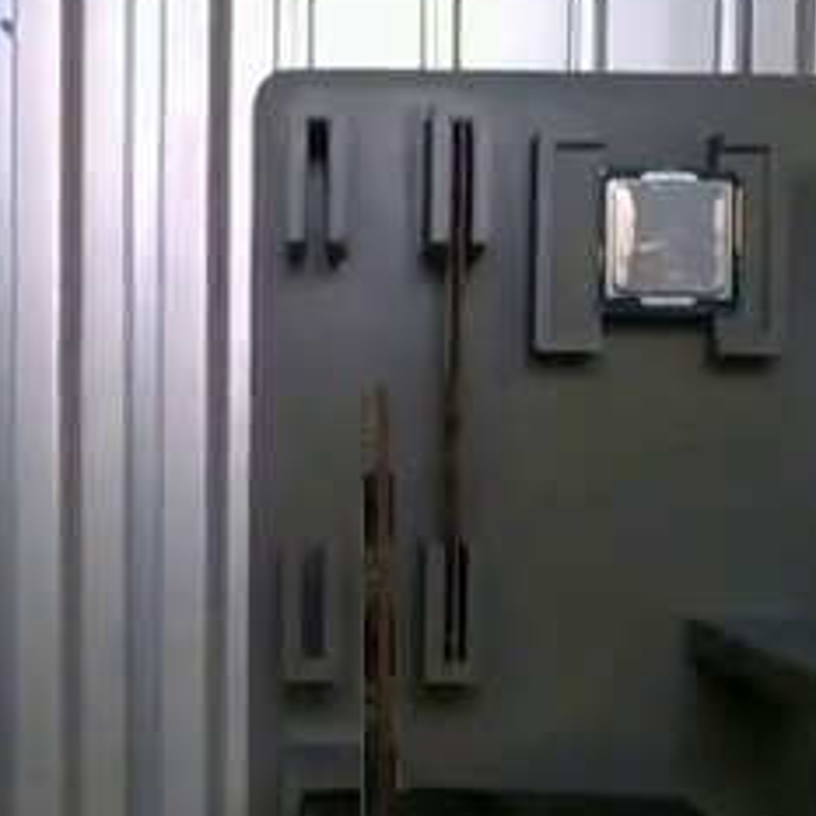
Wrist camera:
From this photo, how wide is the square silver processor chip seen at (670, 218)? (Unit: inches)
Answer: ~1.3 inches
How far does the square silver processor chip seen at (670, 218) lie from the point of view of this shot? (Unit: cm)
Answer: ~35.0 centimetres
